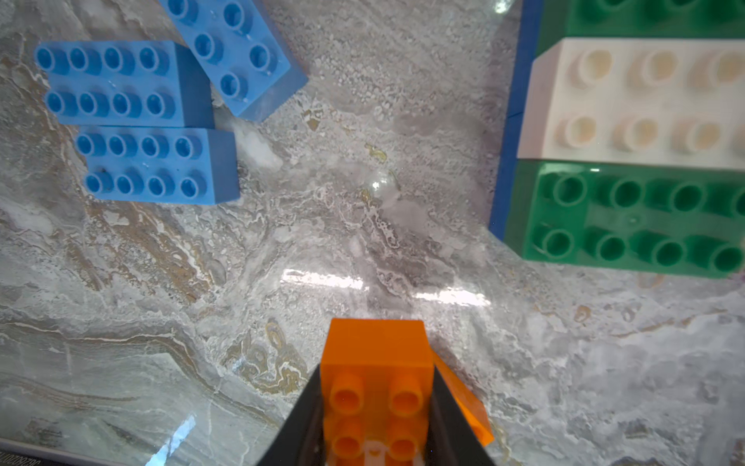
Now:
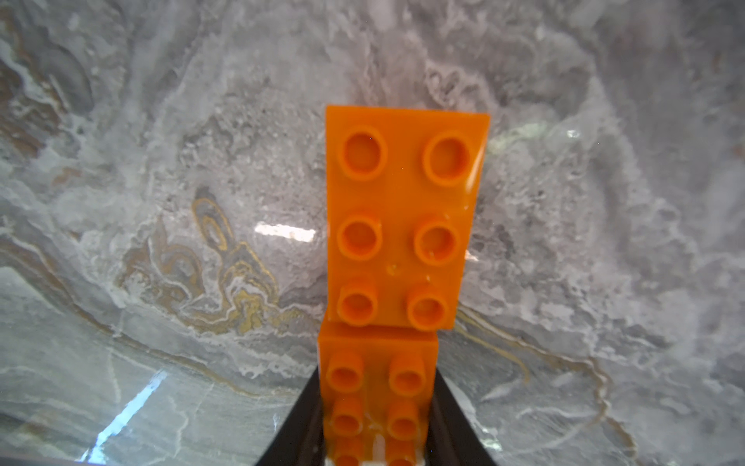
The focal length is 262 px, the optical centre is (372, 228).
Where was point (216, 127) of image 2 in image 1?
[280, 292]
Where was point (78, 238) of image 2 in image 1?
[206, 339]
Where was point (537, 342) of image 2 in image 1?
hidden
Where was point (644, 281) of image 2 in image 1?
[508, 372]
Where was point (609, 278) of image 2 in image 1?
[488, 369]
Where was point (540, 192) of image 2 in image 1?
[440, 325]
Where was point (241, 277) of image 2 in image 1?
[287, 362]
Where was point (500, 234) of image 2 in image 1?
hidden
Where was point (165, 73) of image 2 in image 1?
[260, 270]
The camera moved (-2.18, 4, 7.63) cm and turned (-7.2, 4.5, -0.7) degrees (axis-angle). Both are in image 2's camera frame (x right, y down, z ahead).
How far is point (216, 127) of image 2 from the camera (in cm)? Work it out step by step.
Match in image 1: (280, 292)
Lens distortion: small
With the camera's turn undone = (280, 292) rotated by (7.2, -4.5, 0.7) degrees = (258, 258)
Disparity in y = 258 - 127 = 131 px
Pixels from centre = 258 - 228 = 30 px
Depth = (focal length · move down - pixels from centre · move ahead) / disparity = (262 · 4 - 30 · 7.63) / 131 = (1048 - 228.9) / 131 = 819.1 / 131 = 6.3 cm
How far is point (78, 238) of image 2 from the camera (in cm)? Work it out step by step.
Match in image 1: (206, 339)
Lens distortion: small
With the camera's turn undone = (206, 339) rotated by (7.2, -4.5, 0.7) degrees = (183, 305)
Disparity in x = 183 - 78 = 105 px
Pixels from centre = 183 - 372 = -189 px
Depth = (focal length · move right - pixels from centre · move ahead) / disparity = (262 · (-2.18) - (-189) · 7.63) / 105 = (-571.16 - (-1442.07)) / 105 = 870.91 / 105 = 8.3 cm
